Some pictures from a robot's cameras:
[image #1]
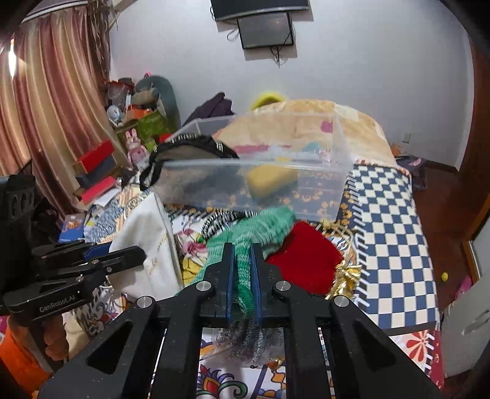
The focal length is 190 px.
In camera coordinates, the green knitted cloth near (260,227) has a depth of 14.5 cm.
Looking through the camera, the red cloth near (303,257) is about 14.2 cm away.
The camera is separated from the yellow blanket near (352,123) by 62.7 cm.
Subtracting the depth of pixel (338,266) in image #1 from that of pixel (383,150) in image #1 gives 40.1 cm.
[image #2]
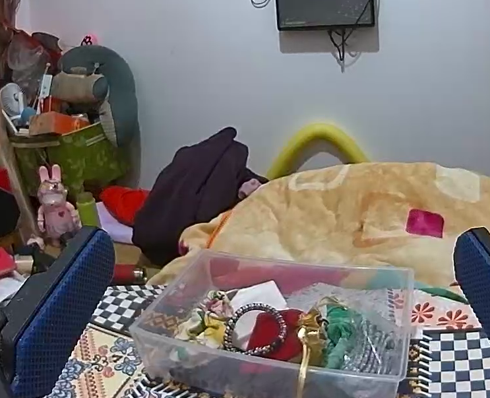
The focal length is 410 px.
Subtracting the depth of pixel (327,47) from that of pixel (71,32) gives 38.1 cm.
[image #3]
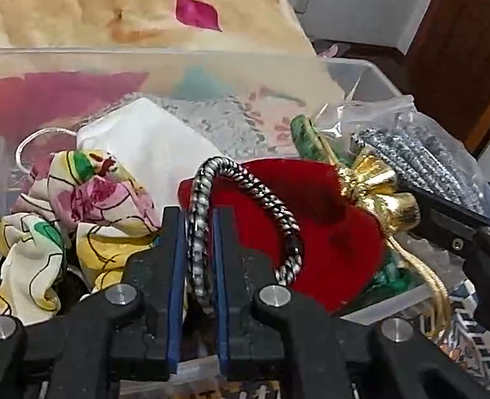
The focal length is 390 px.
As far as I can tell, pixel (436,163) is 17.0 cm from the camera.
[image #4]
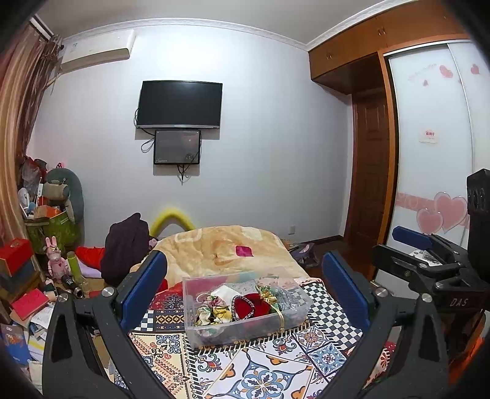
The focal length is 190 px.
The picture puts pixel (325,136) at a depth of 203.6 cm.
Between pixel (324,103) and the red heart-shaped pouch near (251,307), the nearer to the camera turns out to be the red heart-shaped pouch near (251,307).
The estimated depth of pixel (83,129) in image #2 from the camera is 173.0 cm.
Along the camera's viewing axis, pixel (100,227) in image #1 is 27.5 cm out.
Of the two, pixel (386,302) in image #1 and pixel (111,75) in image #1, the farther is pixel (111,75) in image #1.
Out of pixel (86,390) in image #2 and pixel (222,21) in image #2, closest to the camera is pixel (86,390) in image #2.
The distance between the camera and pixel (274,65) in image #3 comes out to 22.6 cm.
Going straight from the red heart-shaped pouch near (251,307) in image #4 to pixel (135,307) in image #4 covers 32.7 cm.
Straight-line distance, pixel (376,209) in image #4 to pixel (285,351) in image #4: 211.2 cm.
